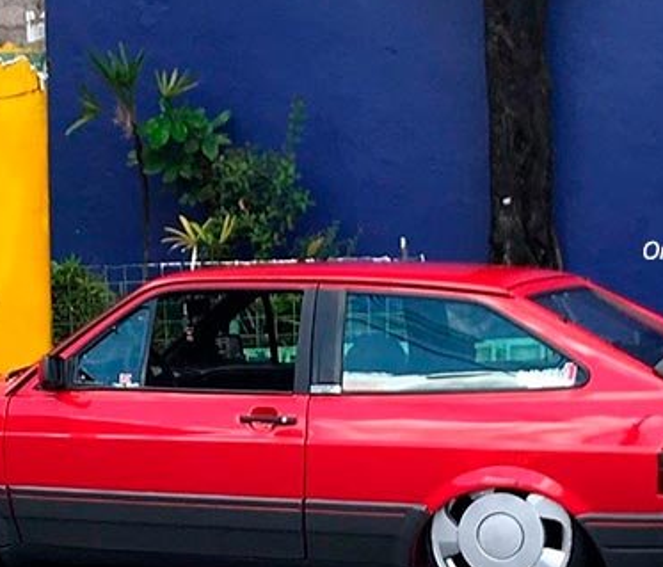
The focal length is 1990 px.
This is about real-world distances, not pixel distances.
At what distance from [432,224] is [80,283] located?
8.39 feet

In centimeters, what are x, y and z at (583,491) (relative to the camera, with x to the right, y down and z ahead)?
(101, 83, 795)

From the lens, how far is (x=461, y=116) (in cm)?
1415

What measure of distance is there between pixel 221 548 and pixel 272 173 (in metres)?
6.20

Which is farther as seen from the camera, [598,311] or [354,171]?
[354,171]

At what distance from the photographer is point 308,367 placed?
27.6ft

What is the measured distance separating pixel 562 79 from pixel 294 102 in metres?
2.00

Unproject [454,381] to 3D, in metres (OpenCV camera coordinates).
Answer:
(0.51, 0.41, 8.26)

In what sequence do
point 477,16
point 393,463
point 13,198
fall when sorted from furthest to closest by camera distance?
point 477,16, point 13,198, point 393,463

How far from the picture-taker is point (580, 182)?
13.8 m

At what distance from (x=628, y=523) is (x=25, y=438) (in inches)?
105

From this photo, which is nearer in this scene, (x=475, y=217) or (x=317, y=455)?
(x=317, y=455)

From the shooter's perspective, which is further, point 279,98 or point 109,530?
point 279,98

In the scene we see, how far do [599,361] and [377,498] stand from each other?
3.51 ft

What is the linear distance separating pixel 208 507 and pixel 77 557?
0.77 meters

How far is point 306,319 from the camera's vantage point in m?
8.54

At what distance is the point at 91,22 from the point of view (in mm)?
15059

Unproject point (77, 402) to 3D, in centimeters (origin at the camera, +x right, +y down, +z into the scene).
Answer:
(-112, 52, 870)

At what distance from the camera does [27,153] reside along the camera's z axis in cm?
1092

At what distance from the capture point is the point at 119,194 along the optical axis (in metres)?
15.2

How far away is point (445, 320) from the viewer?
839 cm

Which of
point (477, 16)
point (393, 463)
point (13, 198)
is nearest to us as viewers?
point (393, 463)

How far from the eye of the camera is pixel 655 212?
45.0 ft
